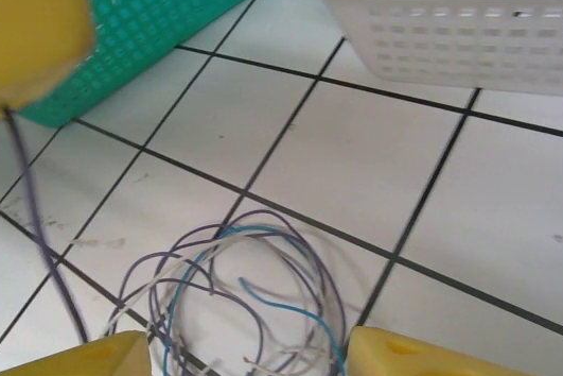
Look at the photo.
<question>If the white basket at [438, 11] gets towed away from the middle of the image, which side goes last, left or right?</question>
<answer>left</answer>
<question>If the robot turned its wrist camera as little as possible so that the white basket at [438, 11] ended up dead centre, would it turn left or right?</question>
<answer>right</answer>
